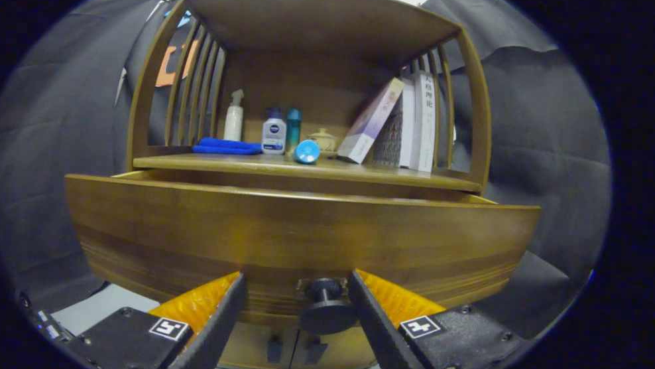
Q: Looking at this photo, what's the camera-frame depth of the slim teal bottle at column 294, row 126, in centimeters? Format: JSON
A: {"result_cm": 53.0}
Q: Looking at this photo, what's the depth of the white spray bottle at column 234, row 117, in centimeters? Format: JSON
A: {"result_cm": 47.5}
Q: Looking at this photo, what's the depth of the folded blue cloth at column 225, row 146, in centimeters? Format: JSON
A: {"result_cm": 39.9}
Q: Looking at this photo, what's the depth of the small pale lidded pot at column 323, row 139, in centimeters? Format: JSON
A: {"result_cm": 49.1}
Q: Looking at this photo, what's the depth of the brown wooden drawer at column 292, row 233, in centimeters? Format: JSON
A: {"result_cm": 13.0}
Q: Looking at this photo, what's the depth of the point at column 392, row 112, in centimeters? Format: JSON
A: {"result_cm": 47.5}
